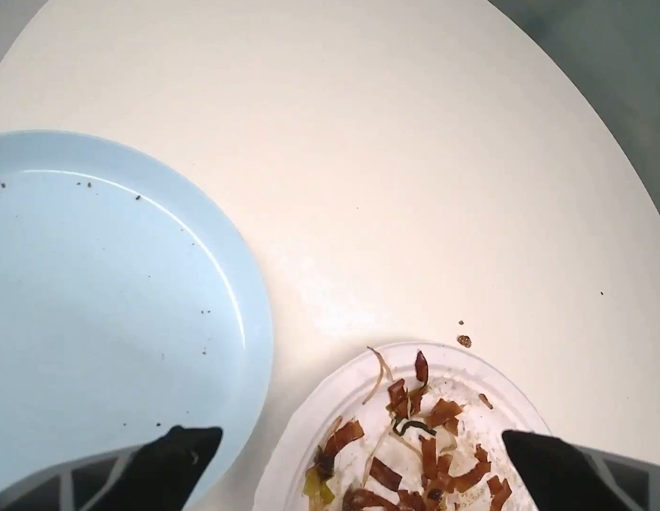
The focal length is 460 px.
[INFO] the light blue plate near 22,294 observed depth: 198 mm.
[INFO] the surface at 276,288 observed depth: 271 mm.
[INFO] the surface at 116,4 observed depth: 297 mm.
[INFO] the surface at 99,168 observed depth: 237 mm.
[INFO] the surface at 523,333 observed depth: 380 mm.
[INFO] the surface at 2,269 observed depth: 198 mm.
